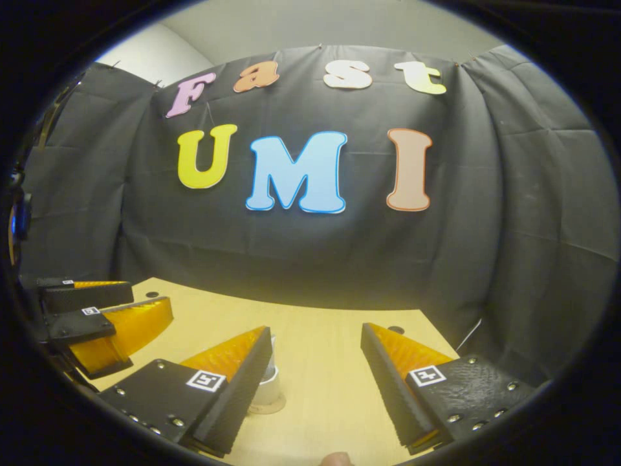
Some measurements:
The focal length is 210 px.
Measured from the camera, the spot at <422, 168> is 22in away.
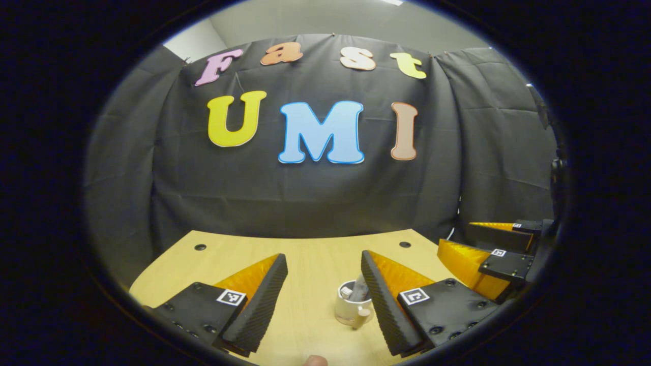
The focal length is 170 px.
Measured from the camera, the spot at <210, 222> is 25in away.
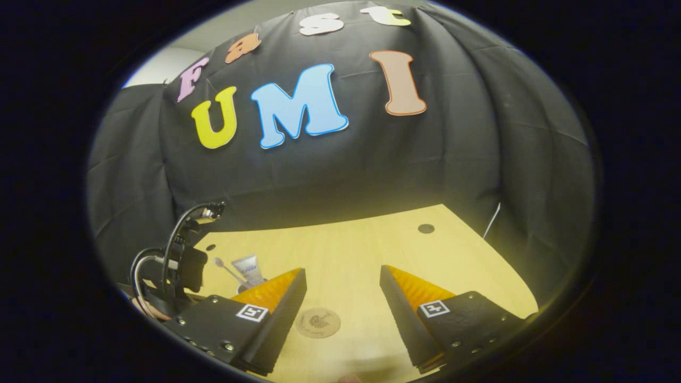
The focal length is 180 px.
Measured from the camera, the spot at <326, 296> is 12in away.
